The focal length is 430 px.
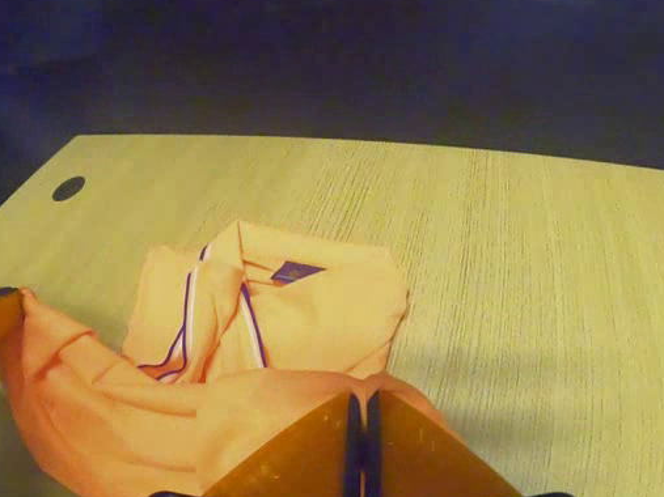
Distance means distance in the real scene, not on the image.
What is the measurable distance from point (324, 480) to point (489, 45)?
40.3cm

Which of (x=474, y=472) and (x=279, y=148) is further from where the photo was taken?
(x=279, y=148)

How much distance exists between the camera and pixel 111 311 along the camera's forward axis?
0.33 meters

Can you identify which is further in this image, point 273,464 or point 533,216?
point 533,216

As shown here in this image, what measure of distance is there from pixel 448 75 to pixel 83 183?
1.584ft

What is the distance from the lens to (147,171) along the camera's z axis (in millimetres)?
490

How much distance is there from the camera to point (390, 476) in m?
0.09

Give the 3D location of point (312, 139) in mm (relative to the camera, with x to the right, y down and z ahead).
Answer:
(-25, -149, 490)

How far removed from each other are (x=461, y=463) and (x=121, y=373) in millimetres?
227

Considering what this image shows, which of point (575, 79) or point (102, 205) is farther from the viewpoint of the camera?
point (102, 205)

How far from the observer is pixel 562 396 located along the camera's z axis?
0.721 ft

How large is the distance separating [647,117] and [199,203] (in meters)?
0.48

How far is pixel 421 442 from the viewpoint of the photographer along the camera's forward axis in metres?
0.11

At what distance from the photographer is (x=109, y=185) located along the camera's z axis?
480 millimetres

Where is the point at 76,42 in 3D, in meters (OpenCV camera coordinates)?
(-0.379, -0.325, 0.454)

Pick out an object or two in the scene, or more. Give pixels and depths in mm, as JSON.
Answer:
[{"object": "dark-trimmed collar", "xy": [258, 328], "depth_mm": 281}]

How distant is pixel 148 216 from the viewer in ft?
1.38

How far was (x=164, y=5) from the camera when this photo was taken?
1.261 ft
